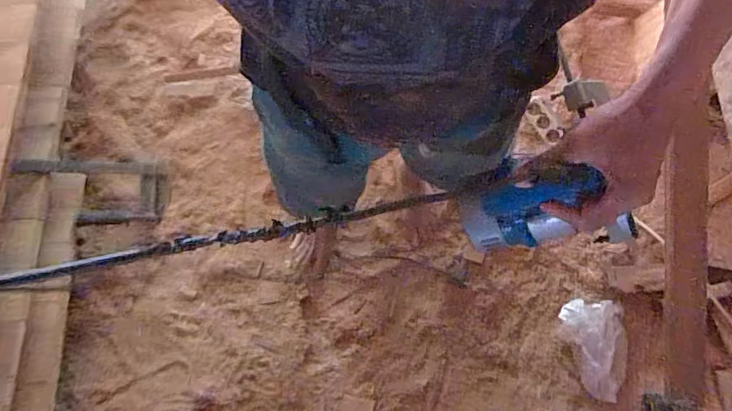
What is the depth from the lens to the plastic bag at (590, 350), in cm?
114.7
